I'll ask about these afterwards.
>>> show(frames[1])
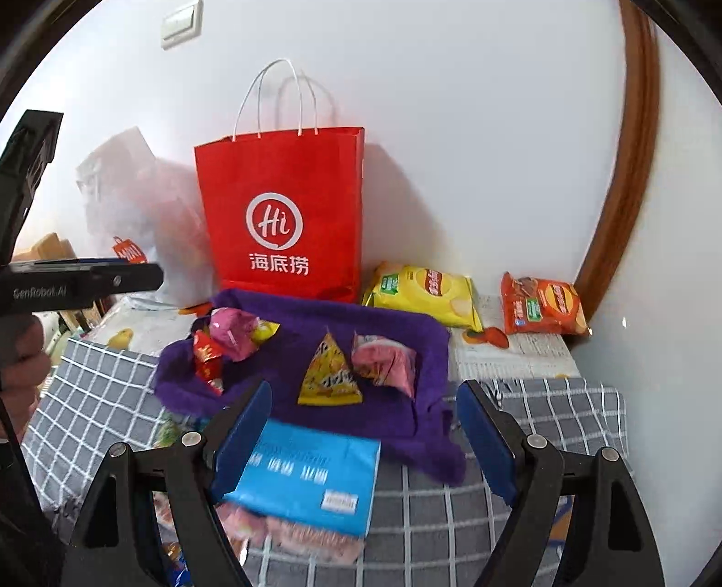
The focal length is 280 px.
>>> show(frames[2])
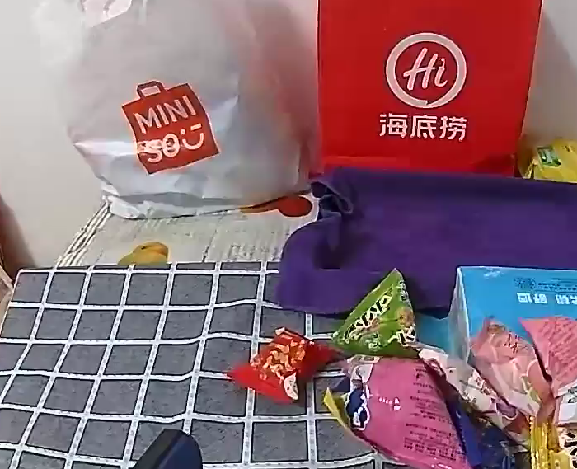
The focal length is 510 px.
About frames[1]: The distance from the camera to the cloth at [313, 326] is 16.1 in.
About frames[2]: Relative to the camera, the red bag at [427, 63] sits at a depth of 19.5 in.
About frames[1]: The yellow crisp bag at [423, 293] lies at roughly 16.9 in from the camera.
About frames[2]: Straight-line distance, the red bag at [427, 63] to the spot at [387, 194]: 6.0 in.
